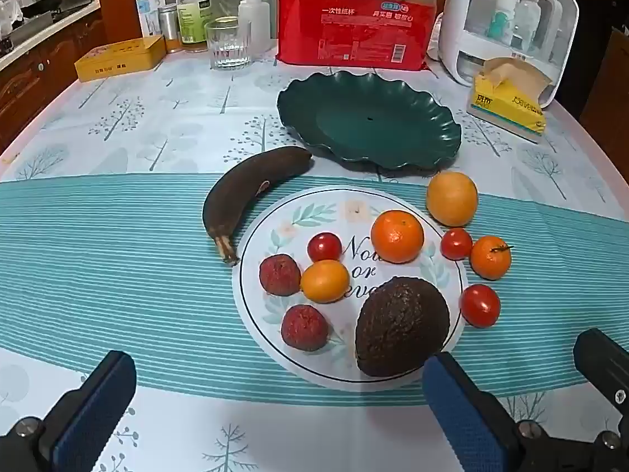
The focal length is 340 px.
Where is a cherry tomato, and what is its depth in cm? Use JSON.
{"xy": [479, 303], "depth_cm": 23.0}
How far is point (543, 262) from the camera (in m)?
0.278
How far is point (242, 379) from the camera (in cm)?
22.5
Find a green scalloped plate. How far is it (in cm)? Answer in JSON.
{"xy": [362, 118], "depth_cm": 41.4}
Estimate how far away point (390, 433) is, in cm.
19.8
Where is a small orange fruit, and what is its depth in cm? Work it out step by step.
Location: (395, 233)
Edges: (397, 210), (397, 263)
Apparent size = 263 - 210 = 53 px
Real size: about 4.4 cm
Distance = focal length * real size / apparent size = 340 * 4.4 / 53 = 28.2 cm
